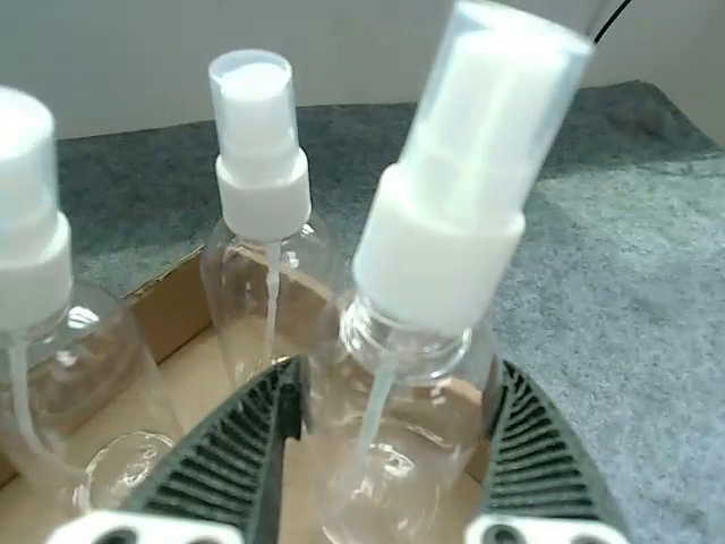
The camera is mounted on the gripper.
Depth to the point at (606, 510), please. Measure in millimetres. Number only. 77
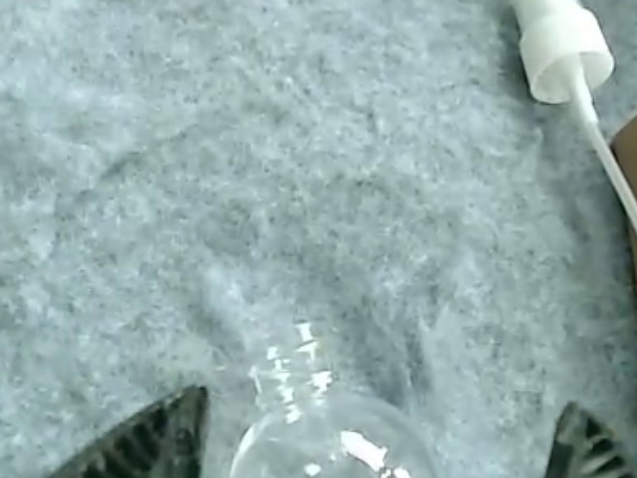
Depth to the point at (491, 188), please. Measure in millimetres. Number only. 209
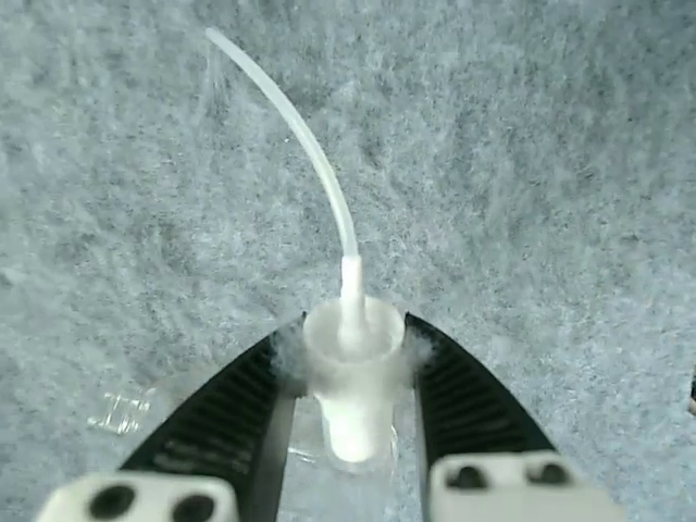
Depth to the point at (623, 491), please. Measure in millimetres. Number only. 238
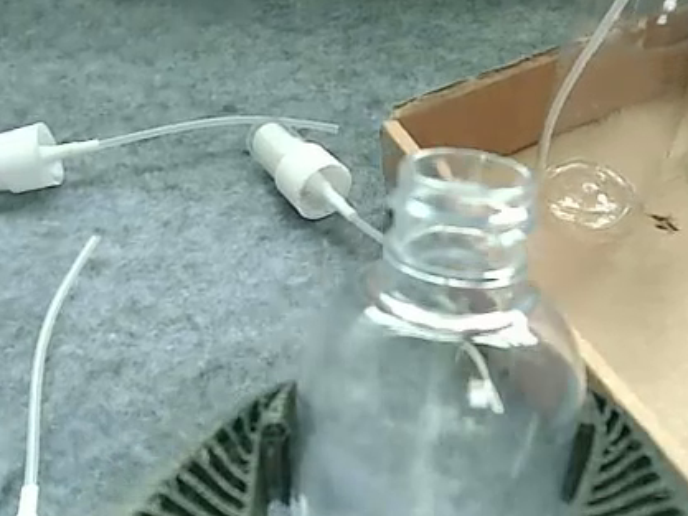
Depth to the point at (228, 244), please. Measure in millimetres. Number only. 266
